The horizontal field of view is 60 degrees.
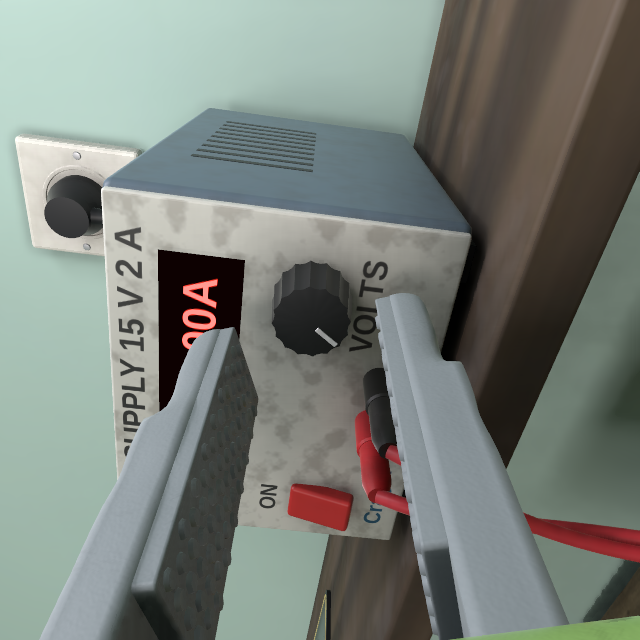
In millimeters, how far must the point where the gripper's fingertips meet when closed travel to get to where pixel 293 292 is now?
11

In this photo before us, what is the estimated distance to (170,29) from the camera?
0.282 metres

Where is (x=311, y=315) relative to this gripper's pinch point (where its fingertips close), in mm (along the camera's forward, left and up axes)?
(-3, 1, 3)

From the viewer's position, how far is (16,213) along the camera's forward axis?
0.337 meters

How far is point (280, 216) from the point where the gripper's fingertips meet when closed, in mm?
31

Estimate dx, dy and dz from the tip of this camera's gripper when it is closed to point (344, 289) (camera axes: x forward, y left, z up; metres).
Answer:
(0.004, -0.008, 0.010)

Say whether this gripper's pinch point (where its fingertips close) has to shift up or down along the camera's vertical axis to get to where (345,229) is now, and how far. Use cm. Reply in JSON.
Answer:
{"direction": "up", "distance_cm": 2.6}

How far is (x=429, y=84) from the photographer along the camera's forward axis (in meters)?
0.259

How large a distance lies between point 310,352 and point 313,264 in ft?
0.079

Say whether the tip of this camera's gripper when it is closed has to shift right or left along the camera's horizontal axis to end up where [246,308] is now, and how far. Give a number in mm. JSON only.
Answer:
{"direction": "left", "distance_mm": 20}

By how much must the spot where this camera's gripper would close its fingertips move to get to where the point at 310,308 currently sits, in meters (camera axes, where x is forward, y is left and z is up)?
(-0.004, 0.001, 0.005)

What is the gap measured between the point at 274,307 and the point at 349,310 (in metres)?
0.020

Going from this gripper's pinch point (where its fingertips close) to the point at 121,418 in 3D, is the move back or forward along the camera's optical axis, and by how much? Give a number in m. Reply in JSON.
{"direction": "forward", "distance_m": 0.034}

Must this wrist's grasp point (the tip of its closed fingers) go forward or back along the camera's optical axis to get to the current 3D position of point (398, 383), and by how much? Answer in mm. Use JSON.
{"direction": "back", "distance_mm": 50}

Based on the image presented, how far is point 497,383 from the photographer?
0.481 feet

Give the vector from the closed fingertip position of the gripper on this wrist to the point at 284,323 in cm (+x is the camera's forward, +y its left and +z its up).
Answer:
(-0.1, 0.8, 0.1)

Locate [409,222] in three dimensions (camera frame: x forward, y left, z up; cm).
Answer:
(15.1, -2.4, 2.7)

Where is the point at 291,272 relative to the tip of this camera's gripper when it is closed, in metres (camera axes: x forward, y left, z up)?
(0.006, 0.006, 0.015)

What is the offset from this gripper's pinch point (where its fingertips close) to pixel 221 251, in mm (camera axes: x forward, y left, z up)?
(6, 26, 21)

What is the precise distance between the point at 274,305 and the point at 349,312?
0.066ft
